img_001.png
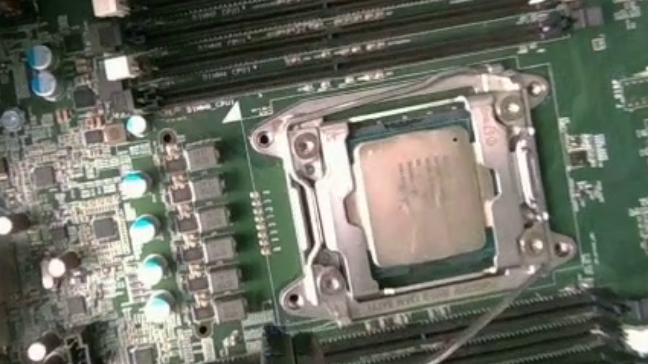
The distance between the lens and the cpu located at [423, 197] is 20.1 cm.
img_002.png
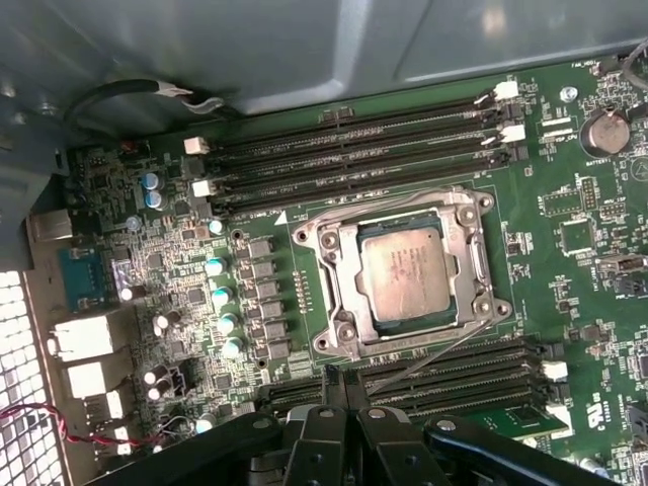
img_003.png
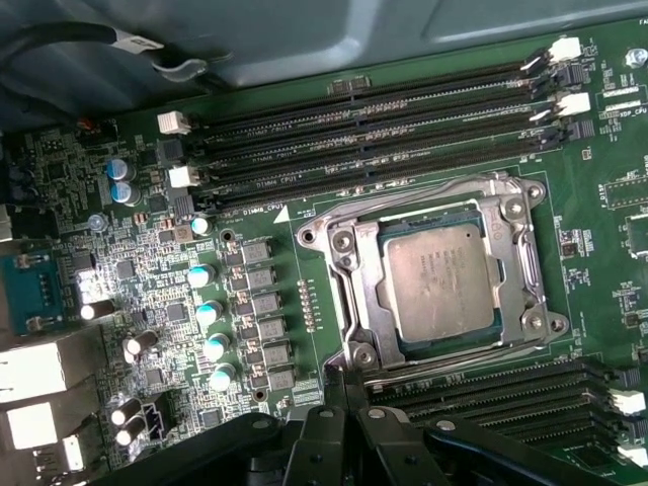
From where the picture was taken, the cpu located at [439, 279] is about 15.9 cm away.
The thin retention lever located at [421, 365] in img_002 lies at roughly 20.6 cm from the camera.
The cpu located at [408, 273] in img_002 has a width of 4.2 cm.
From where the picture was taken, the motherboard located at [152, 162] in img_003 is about 16.3 cm away.
